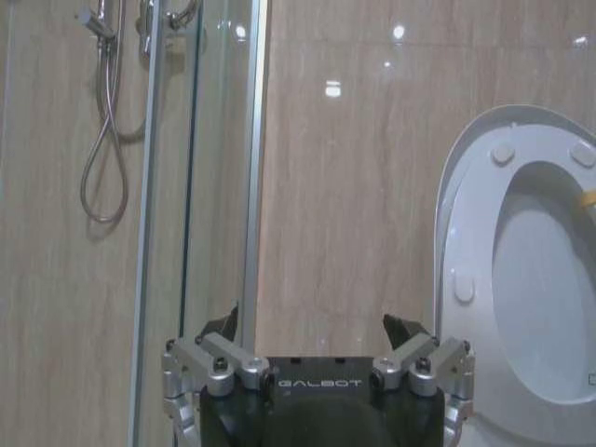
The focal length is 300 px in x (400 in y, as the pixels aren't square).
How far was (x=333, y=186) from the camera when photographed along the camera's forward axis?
2.857 feet

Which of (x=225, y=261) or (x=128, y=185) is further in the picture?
(x=128, y=185)

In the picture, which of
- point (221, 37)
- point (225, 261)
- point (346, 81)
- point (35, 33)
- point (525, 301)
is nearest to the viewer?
point (525, 301)

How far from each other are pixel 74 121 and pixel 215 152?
0.631 meters

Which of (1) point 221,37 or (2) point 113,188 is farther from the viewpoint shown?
(2) point 113,188

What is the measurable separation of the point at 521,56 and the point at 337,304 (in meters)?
0.730

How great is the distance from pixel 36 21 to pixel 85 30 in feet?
0.583

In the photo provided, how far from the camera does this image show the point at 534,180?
558 mm

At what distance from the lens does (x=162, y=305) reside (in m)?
0.470

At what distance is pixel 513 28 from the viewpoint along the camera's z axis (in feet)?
2.750

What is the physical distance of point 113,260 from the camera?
0.902m

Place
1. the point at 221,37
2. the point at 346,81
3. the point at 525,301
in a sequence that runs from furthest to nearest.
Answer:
the point at 346,81 > the point at 221,37 > the point at 525,301

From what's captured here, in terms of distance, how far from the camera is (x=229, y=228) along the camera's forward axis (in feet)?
2.551

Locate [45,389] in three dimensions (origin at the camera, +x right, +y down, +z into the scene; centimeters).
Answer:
(-75.1, 35.5, 89.7)

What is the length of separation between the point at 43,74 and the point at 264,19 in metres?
0.736

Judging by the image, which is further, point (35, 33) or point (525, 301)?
point (35, 33)

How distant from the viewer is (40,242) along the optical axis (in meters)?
0.934

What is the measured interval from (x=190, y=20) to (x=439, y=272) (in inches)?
20.71

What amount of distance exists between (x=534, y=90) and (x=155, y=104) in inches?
37.34

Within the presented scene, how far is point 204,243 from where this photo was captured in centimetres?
58.5

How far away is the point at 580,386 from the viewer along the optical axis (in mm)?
508

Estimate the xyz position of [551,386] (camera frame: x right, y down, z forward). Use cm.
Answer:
(43.7, 20.2, 51.7)

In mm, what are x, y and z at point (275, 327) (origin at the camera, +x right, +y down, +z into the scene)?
(-68, 206, 851)
